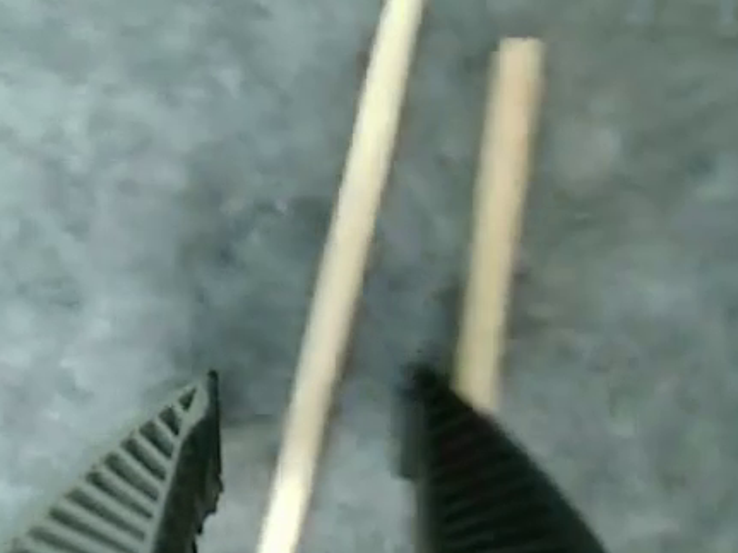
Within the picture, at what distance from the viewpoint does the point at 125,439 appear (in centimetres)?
10.4

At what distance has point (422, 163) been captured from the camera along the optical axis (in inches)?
4.80

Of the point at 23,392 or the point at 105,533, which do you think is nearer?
the point at 105,533

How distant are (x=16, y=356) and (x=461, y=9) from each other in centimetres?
9.0

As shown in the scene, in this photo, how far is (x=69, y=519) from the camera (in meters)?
0.091

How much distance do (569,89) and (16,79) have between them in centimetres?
8.4

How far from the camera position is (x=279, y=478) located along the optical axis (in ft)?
0.421

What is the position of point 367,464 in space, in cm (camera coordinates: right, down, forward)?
(0.0, 3.2, 13.1)

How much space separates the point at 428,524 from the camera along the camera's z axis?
0.094 meters

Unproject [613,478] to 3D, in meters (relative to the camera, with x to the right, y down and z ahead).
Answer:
(0.040, 0.033, 0.132)

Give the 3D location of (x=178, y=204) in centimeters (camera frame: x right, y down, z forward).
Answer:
(-3.0, -1.2, 12.2)

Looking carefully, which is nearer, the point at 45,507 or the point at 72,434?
the point at 45,507

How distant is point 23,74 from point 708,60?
0.102m

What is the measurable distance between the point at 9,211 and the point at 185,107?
33 millimetres

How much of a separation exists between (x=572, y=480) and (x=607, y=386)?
1.7 centimetres

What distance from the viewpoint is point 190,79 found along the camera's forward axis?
11.8 cm

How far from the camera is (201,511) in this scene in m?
0.110

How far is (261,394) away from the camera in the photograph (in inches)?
5.06

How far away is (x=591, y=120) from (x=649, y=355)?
0.038 meters

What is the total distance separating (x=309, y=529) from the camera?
0.132 meters
